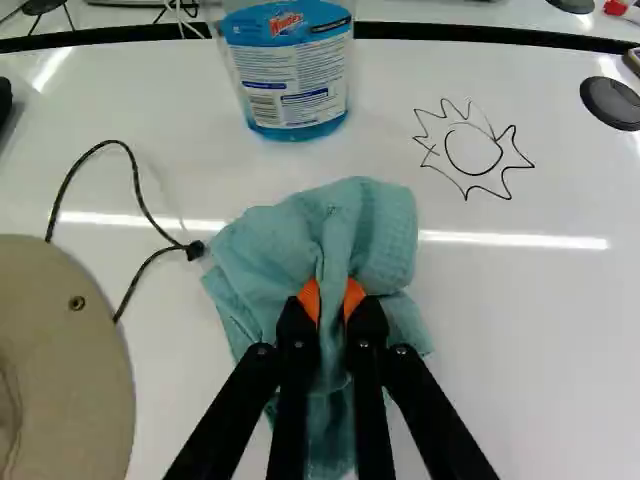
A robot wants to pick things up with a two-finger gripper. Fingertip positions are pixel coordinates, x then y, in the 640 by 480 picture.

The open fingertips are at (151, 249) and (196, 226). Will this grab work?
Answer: Yes

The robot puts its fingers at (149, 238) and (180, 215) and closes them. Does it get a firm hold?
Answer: Yes

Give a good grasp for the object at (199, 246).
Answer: [[135, 220], [177, 194]]

